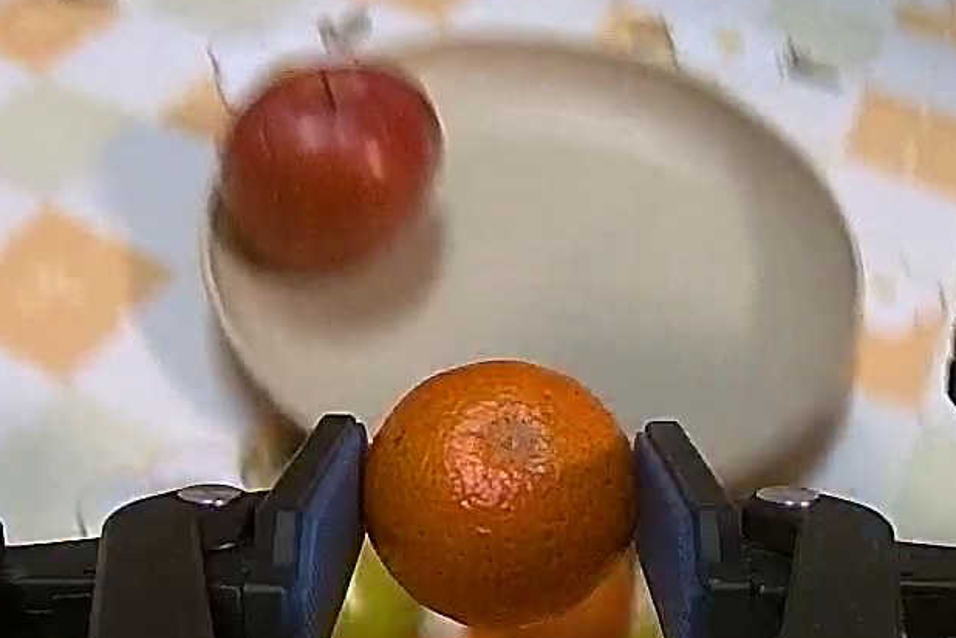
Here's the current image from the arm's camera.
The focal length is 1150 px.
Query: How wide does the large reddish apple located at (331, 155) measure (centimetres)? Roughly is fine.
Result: 6 cm wide.
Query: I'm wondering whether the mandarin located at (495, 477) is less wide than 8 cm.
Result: Yes
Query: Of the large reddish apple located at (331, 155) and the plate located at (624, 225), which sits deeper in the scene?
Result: The plate lies farther out.
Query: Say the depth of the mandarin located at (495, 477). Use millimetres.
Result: Close to 137 mm.
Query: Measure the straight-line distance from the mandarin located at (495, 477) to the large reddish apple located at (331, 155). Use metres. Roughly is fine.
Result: About 0.18 m.
